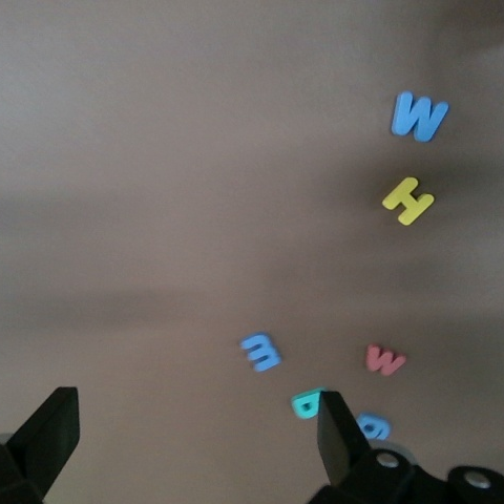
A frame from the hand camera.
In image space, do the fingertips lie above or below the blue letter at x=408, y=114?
Below
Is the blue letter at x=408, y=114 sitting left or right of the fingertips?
right
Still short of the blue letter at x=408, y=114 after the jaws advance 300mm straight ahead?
No
